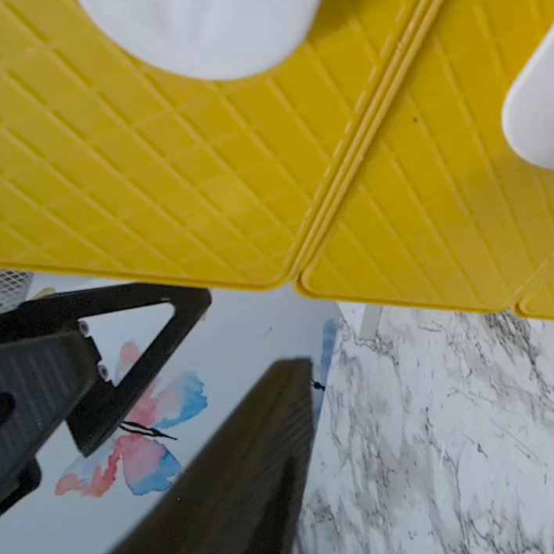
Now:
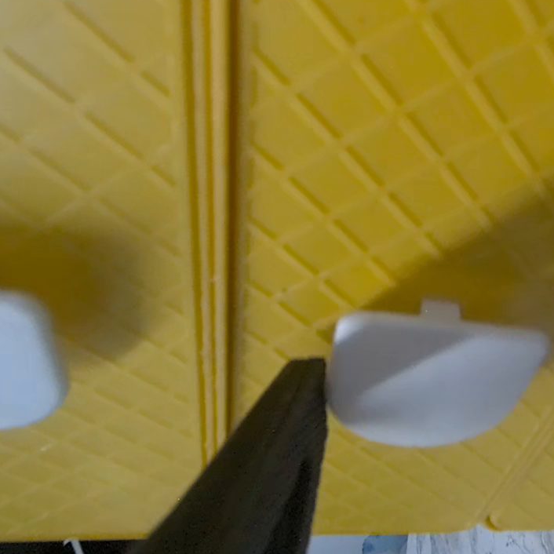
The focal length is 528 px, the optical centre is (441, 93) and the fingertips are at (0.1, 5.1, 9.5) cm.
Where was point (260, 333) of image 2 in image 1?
[447, 38]
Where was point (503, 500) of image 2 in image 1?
[541, 281]
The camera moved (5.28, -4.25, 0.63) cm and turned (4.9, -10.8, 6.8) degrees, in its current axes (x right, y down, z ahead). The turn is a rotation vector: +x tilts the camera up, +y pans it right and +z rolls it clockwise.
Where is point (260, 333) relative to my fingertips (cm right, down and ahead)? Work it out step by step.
In image 1: (447, 38)
Lens distortion: small
Without the rotation = (447, 38) rotated by (-4.9, 10.8, -6.8) degrees = (543, 76)
Shift in x = 543 - 260 = 283 px
Pixels from centre = 543 - 441 = 102 px
Depth = (focal length · move right - pixels from centre · move ahead) / shift = (528 · 5.28 - 102 · 0.63) / 283 = (2787.84 - 64.26) / 283 = 2723.58 / 283 = 9.6 cm
Right of the camera ≈ -3.3 cm
Down from the camera ≈ 4.1 cm
From the fingertips = (right, down, depth) - fingertips = (-3.3, 4.1, 9.6) - (0.1, 5.1, 9.5) = (-3.4, -1.0, 0.1) cm
Is that point where the fingertips would close? maybe
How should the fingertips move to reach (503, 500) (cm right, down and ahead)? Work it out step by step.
In image 1: (541, 281)
Lens distortion: small
Without the rotation = (541, 281) rotated by (-4.9, 10.8, -6.8) degrees = (682, 326)
Shift in x = 682 - 503 = 179 px
Pixels from centre = 682 - 441 = 241 px
Depth = (focal length · move right - pixels from centre · move ahead) / shift = (528 · 5.28 - 241 · 0.63) / 179 = (2787.84 - 151.83) / 179 = 2636.01 / 179 = 14.7 cm
Right of the camera ≈ 1.7 cm
Down from the camera ≈ 10.6 cm
From the fingertips = (right, down, depth) - fingertips = (1.7, 10.6, 14.7) - (0.1, 5.1, 9.5) = (1.6, 5.5, 5.2) cm
Is that point where the fingertips would close? no
